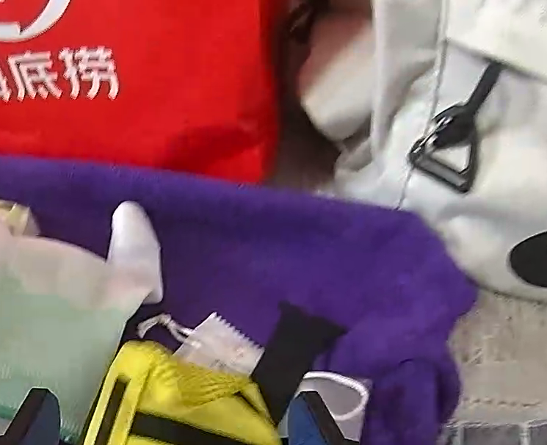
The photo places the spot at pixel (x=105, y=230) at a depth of 9.1 inches.
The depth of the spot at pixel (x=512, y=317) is 8.9 inches.
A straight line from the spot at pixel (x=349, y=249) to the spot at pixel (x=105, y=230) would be 5.0 inches long.
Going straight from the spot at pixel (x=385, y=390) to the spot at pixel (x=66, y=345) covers 5.2 inches.
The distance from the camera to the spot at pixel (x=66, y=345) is 6.4 inches.
